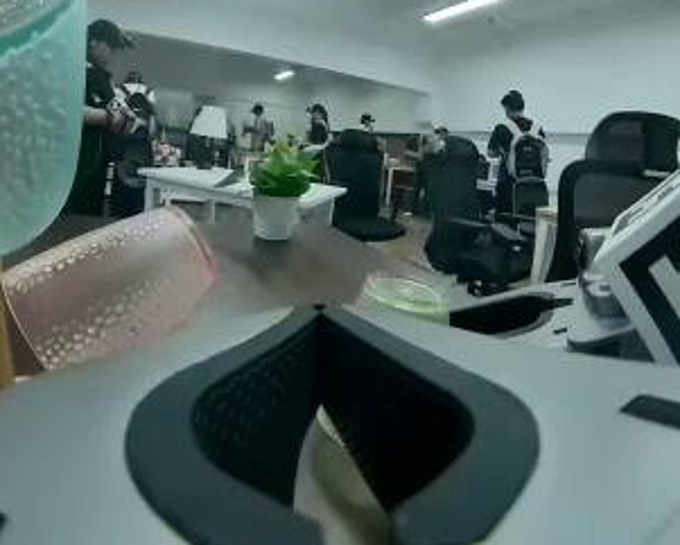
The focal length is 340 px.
Can you tell me which is farther away, pixel column 407, row 62 or pixel column 285, row 5? Use a full sentence. Answer: Of pixel column 407, row 62 and pixel column 285, row 5, the one with the larger depth is pixel column 407, row 62.
Now find how far pixel column 188, row 28 is from pixel column 297, row 7. Use a full sentence. Answer: Taking depth into account, pixel column 297, row 7 and pixel column 188, row 28 are 1.58m apart.
Could you tell me how far apart pixel column 541, row 68 and pixel column 272, row 53 really are? Use a full sentence. Answer: Pixel column 272, row 53 lies at a distance from pixel column 541, row 68 of about 3.76m.
what is distance between pixel column 161, row 48 and pixel column 407, row 62
Use a full sentence. Answer: The direct distance between pixel column 161, row 48 and pixel column 407, row 62 works out to 3.99m.
I'd like to know which is nearer the camera: pixel column 272, row 53 or pixel column 188, row 28. Use a full sentence. Answer: Depth-wise, of pixel column 272, row 53 and pixel column 188, row 28, the nearer is pixel column 188, row 28.
Need depth of pixel column 297, row 7 from the camera. Answer in a sentence. Answer: The distance between the camera and pixel column 297, row 7 comes out to 3.70m.
Find the depth of pixel column 161, row 48. Use a full sentence. Answer: The image puts pixel column 161, row 48 at a depth of 3.57m.
Distance of pixel column 541, row 68 from the lens? Use a full sentence. Answer: The z-distance from the camera to pixel column 541, row 68 is 3.69m.
